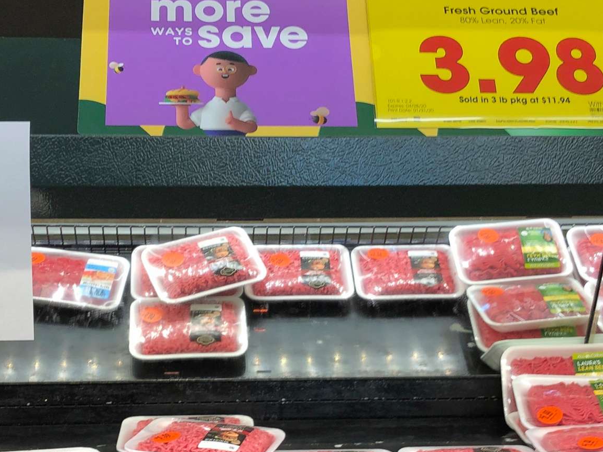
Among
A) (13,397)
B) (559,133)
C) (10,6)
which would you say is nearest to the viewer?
(559,133)

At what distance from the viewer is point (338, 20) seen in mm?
1317

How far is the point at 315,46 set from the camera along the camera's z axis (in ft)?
4.24

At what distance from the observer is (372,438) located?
2145mm

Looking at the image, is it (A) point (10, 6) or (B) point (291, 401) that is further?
(B) point (291, 401)

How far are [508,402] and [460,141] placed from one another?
3.71ft

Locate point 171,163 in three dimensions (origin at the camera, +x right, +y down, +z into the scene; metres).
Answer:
(-0.17, -0.08, 1.23)

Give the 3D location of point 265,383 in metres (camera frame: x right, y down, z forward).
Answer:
(-0.09, 0.38, 2.19)

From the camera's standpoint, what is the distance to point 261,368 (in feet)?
7.28

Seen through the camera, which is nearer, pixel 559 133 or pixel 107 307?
pixel 559 133

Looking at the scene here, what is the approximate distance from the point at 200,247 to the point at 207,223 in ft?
0.33

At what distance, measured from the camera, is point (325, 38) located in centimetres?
130

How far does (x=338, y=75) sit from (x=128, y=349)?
1.18m

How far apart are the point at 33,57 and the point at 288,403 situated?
1.17 m

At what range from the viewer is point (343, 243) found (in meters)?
2.57

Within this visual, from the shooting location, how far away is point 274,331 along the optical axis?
7.59 ft

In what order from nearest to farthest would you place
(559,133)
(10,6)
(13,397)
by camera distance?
(559,133), (10,6), (13,397)

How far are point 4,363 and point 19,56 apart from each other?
1.10 m

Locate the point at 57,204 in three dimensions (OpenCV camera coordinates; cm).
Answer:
(-34, -3, 129)

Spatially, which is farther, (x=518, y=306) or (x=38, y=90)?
(x=518, y=306)

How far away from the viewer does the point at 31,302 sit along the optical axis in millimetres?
1182

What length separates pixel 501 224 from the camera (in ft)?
8.43

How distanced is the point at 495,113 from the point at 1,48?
0.68 metres
